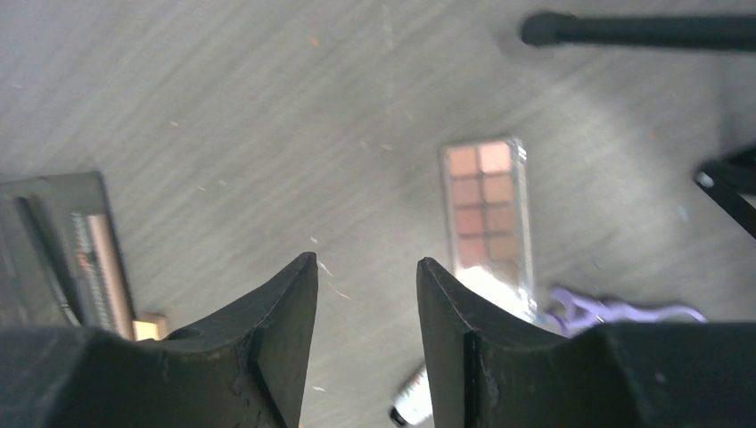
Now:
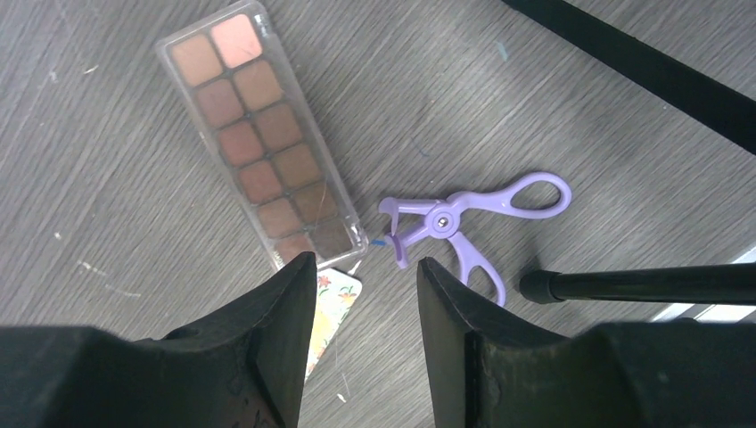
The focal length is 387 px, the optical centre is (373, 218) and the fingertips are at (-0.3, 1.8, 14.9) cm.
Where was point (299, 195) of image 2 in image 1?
[498, 267]
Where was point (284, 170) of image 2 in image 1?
[493, 248]
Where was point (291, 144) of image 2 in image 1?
[505, 231]
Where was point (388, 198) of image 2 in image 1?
[563, 289]
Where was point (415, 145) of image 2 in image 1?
[592, 259]
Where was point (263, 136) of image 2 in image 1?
[487, 222]
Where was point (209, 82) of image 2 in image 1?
[465, 178]
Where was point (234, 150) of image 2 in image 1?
[463, 224]
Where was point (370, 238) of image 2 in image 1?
[537, 313]
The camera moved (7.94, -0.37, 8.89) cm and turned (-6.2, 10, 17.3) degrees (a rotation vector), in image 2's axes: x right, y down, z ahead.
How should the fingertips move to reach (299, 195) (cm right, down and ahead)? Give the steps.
Same point in image 1: (498, 267)
Lens distortion: small
With the camera's turn undone = (498, 267) rotated by (6.2, -10, -17.3) degrees = (430, 197)
Parallax in x = 430 - 299 = 131 px
Pixels from centre = 430 - 373 = 57 px
Depth = (focal length × move right - pixels from centre × move ahead) / parallax = (387 × 7.94 - 57 × 8.89) / 131 = (3072.78 - 506.73) / 131 = 2566.05 / 131 = 19.6 cm
Right of the camera = (x - centre x) × depth / focal length = (299 - 373) × 19.6 / 387 = -3.7 cm
Down from the camera = (y - centre y) × depth / focal length = (195 - 218) × 19.6 / 387 = -1.2 cm
From the fingertips = (right, down, depth) - fingertips = (-3.7, -1.2, 19.6) - (-0.3, 1.8, 14.9) = (-3.4, -3.0, 4.7) cm
Between the fingers? no
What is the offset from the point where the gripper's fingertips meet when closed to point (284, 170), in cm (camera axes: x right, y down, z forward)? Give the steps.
Same point in image 1: (493, 248)
Lens distortion: small
With the camera's turn undone = (493, 248) rotated by (6.2, -10, -17.3) degrees = (420, 180)
Parallax in x = 420 - 284 = 136 px
Pixels from centre = 420 - 373 = 47 px
Depth = (focal length × move right - pixels from centre × move ahead) / parallax = (387 × 7.94 - 47 × 8.89) / 136 = (3072.78 - 417.83) / 136 = 2654.95 / 136 = 19.5 cm
Right of the camera = (x - centre x) × depth / focal length = (284 - 373) × 19.5 / 387 = -4.5 cm
Down from the camera = (y - centre y) × depth / focal length = (170 - 218) × 19.5 / 387 = -2.4 cm
From the fingertips = (right, down, depth) - fingertips = (-4.5, -2.4, 19.5) - (-0.3, 1.8, 14.9) = (-4.2, -4.2, 4.6) cm
Between the fingers? no
